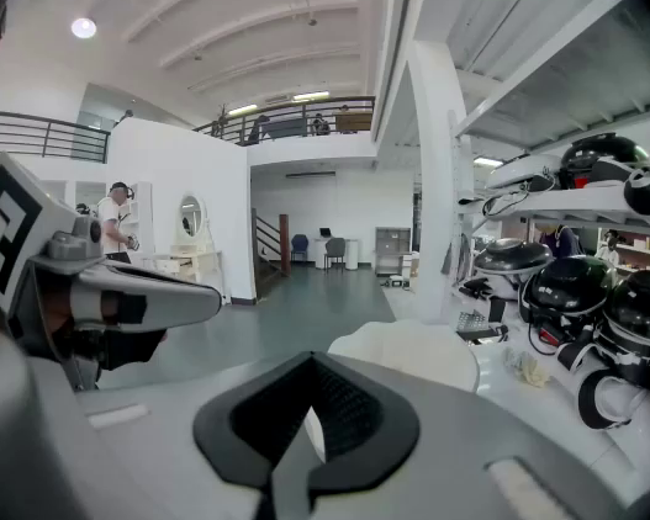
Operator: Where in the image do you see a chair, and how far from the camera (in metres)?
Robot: x=410, y=350, 0.92m
